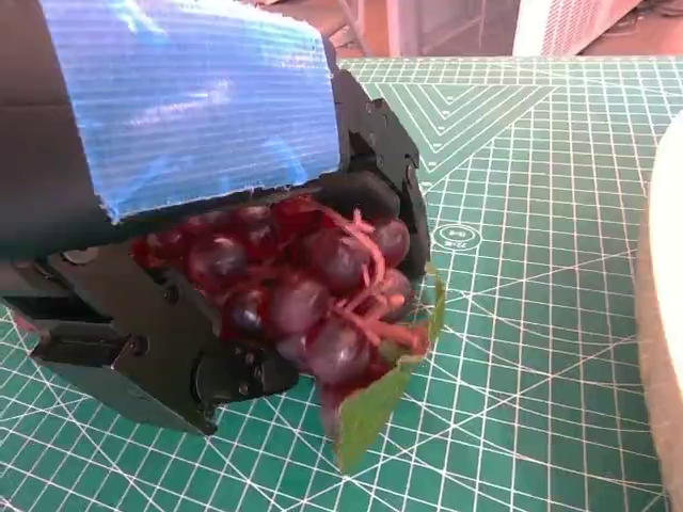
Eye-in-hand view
From the camera, how far is point (442, 128)? Tell me briefly. -> About 9.3 inches.
What is the depth value of point (32, 435)? Tell me briefly. -> Somewhere near 5.6 inches.
How far off is point (467, 318) from whoever took this picture? Tell me briefly. -> Point (467, 318) sits about 6.0 inches away.
i need the depth for point (557, 184)
Tell me briefly. -> Approximately 7.6 inches.
